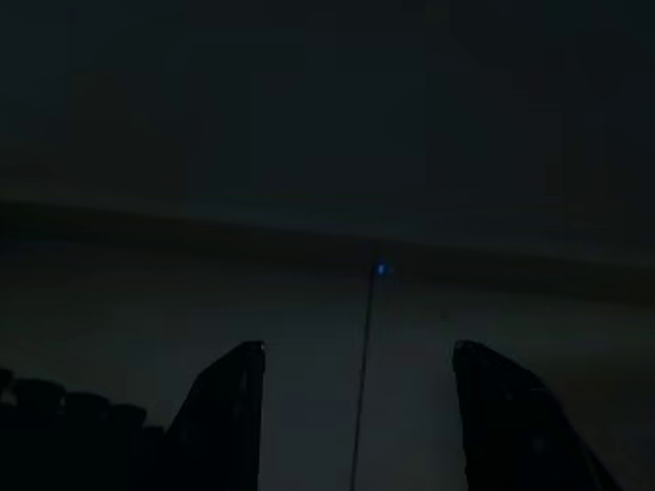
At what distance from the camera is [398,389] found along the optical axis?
0.688 meters

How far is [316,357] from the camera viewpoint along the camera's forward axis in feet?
2.308

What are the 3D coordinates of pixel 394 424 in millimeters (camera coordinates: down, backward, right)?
(164, -676, 61)

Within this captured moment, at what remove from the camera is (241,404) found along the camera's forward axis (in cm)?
8.9

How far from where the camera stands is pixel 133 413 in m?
0.635

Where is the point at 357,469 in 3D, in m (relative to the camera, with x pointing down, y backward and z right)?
(0.201, -0.659, 0.026)

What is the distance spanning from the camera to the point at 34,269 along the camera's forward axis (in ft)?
2.493

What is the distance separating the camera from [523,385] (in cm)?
9.3

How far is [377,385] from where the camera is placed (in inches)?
27.13

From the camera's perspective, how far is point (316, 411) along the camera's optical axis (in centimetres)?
68.3

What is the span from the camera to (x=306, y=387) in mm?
692

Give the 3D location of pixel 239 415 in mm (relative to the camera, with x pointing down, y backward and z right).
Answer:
(20, -86, -10)
